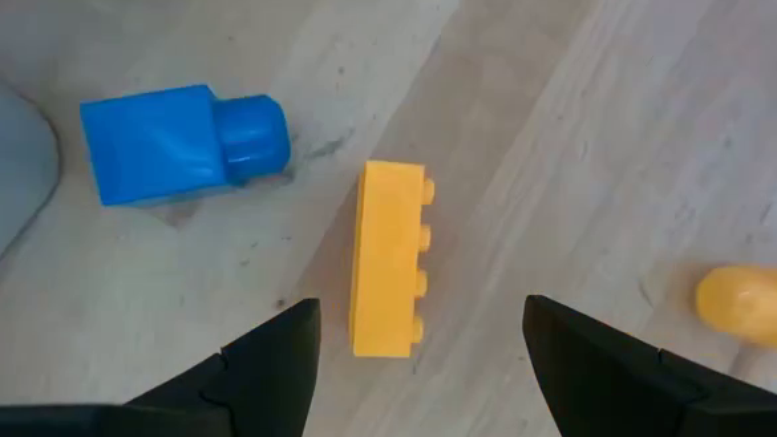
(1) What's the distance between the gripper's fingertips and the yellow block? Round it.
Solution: 3 cm
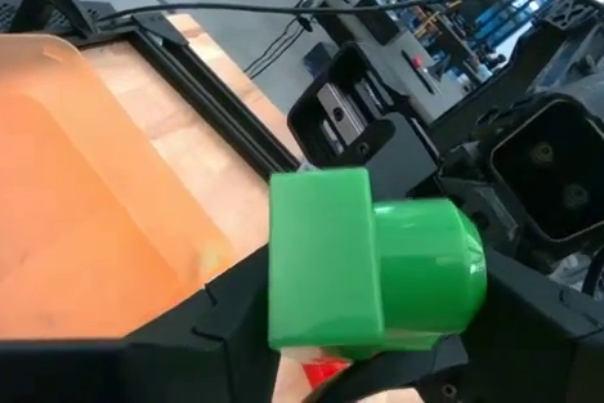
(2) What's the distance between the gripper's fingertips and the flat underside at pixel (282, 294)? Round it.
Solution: 4 cm
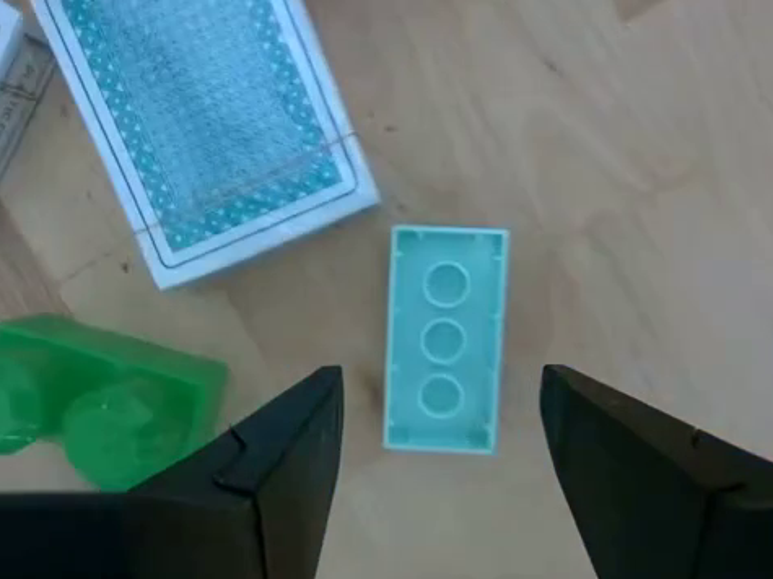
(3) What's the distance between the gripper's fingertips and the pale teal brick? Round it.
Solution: 3 cm
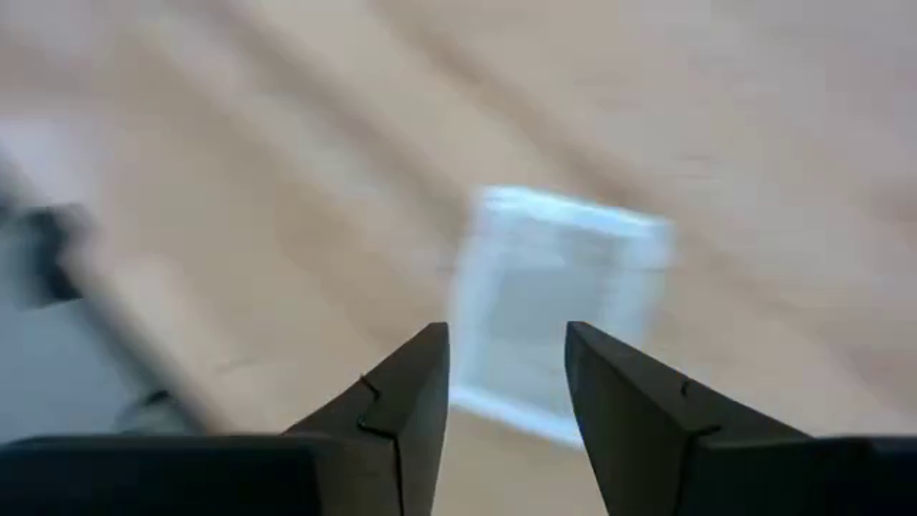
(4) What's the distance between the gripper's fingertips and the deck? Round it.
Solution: 9 cm
